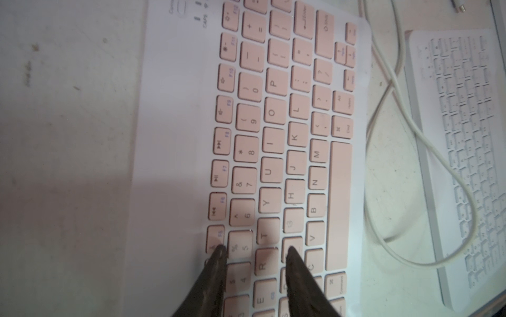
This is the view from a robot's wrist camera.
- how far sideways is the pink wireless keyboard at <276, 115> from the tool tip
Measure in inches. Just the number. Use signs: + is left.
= -0.5
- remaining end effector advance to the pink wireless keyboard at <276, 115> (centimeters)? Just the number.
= 3.9
